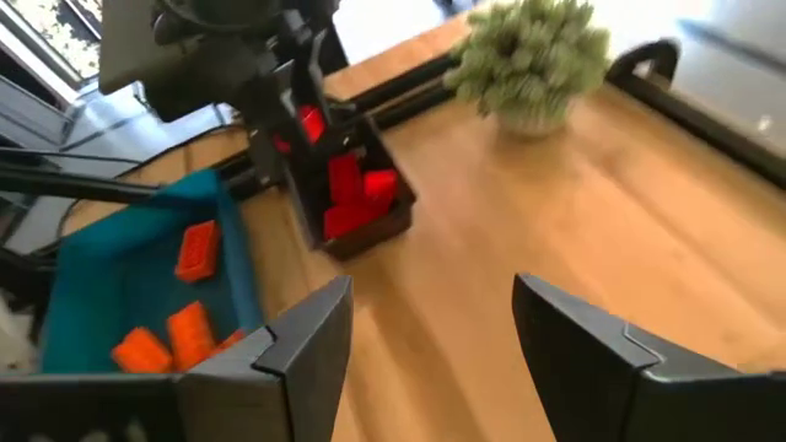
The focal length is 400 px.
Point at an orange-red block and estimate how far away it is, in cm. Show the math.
Location: (194, 269)
Endpoints: (193, 281), (203, 222)
Size in the image = √((203 − 193)² + (281 − 222)²) = 60 px
Physical size ≈ 6.9 cm
Distance = focal length × physical size ÷ size in the image = 400 × 6.9 ÷ 60 = 46.0 cm
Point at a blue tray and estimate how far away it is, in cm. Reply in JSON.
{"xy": [118, 292], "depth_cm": 45.7}
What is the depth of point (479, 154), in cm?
45.7
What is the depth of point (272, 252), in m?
0.443
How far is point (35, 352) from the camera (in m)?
0.437
